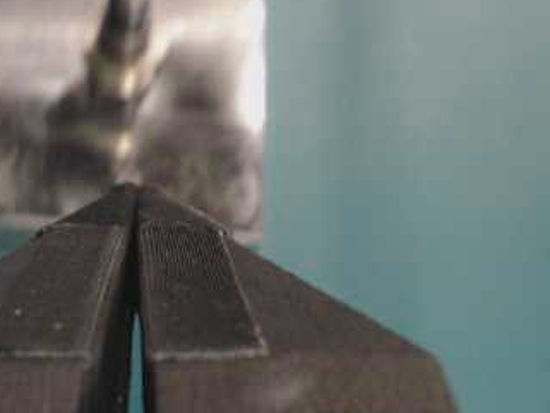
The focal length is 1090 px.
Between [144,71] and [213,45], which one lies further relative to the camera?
[213,45]

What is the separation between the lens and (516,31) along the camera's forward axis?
38.7 centimetres

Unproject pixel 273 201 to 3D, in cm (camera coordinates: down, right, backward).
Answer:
(-0.2, -0.1, -34.3)

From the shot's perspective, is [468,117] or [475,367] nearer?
[475,367]

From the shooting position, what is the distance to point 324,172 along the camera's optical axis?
0.351m

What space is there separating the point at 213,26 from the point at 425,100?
77 millimetres

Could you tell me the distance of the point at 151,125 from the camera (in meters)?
0.325

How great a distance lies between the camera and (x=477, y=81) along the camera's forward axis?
37.6 cm

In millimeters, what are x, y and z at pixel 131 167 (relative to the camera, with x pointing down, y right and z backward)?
(-12, -42, -317)

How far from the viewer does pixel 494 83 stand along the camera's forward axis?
37.7 cm

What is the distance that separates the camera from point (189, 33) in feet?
1.120

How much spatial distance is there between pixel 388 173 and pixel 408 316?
0.048 metres

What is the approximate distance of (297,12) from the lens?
37.5cm

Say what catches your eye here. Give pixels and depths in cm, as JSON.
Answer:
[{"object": "plate", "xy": [14, 84], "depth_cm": 32.2}]

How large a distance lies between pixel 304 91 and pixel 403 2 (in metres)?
0.053

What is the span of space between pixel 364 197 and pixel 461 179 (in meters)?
0.034

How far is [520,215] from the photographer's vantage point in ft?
1.173

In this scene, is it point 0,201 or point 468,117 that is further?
point 468,117
